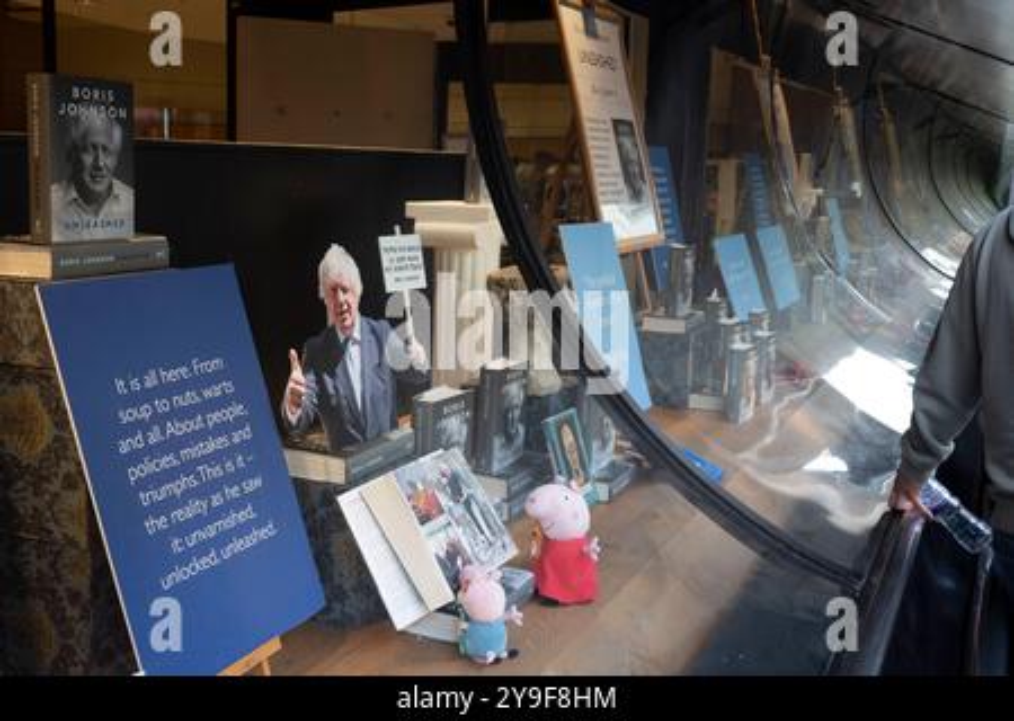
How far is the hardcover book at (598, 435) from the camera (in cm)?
210.8
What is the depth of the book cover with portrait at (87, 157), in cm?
117.0
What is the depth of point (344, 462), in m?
1.563
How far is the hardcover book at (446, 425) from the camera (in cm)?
176.9
